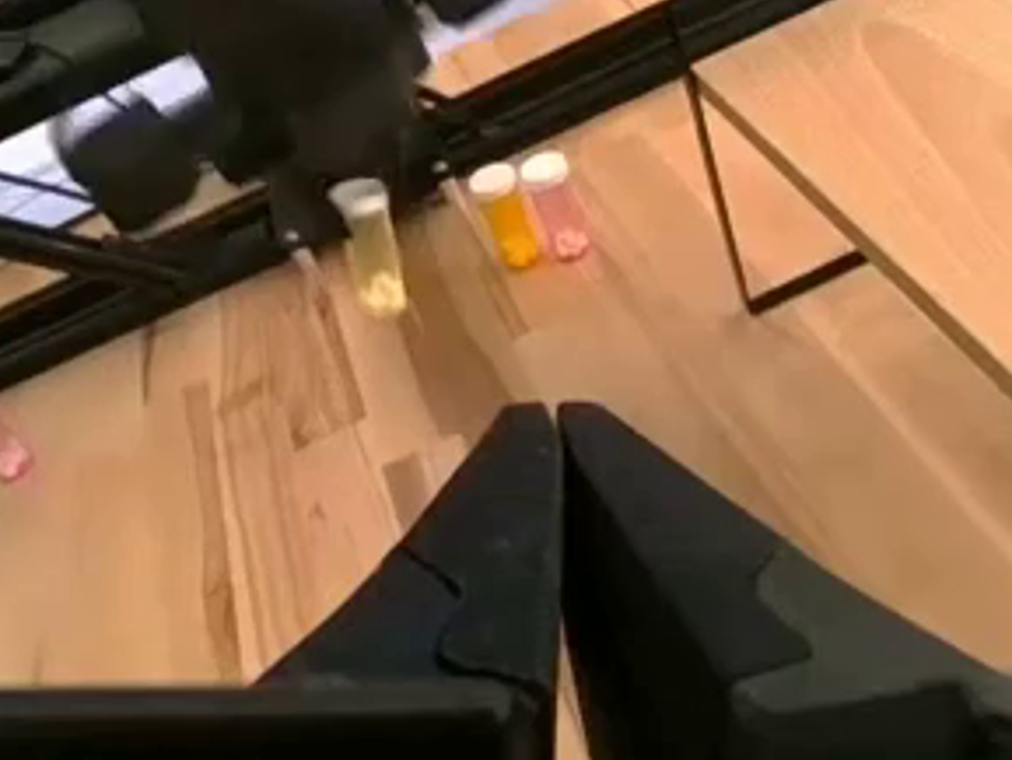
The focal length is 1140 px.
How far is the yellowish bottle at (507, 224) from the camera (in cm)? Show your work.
True span ≈ 6.3 cm
Endpoints: (487, 165), (523, 267)
Apparent span = √((523 − 487)² + (267 − 165)²) = 108 px
Depth = focal length × true span ÷ apparent span = 1140 × 6.3 ÷ 108 = 66.5 cm
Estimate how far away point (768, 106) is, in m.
0.45
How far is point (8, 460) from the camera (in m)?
0.68
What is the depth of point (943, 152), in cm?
39.2
